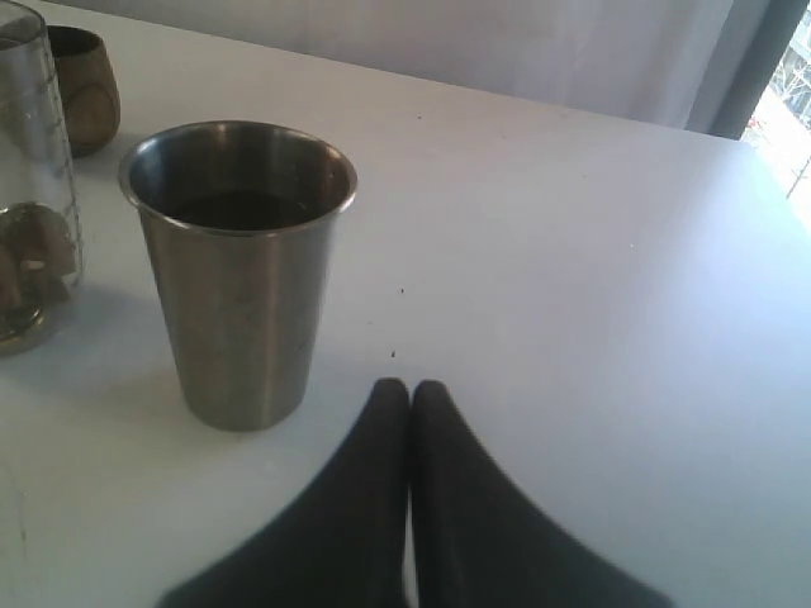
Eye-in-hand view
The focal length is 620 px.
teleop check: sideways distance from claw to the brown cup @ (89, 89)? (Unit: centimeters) left by 21.8
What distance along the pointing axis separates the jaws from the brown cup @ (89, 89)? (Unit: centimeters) 36.2
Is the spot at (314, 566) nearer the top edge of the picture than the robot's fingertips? no
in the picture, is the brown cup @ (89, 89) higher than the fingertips yes
